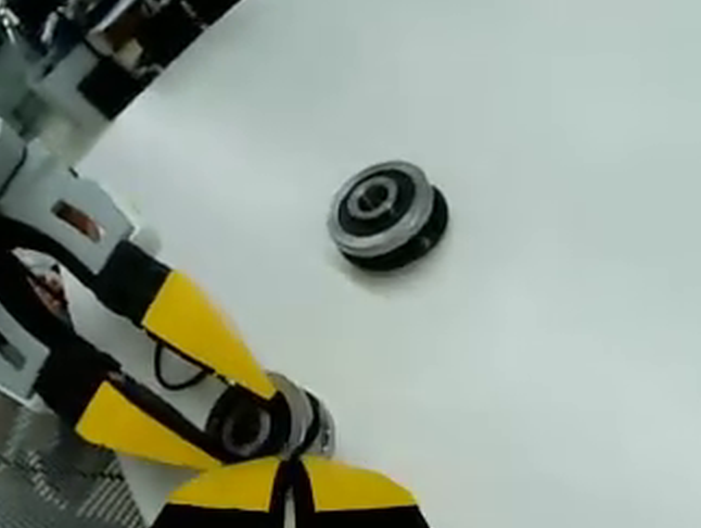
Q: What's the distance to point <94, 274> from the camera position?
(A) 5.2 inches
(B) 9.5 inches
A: A
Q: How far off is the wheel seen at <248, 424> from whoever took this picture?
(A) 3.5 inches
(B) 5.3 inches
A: B
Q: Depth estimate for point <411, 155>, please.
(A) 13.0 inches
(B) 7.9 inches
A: B
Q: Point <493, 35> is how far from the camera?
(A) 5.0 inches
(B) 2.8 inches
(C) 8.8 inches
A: C
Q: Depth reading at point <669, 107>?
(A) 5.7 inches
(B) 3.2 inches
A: A
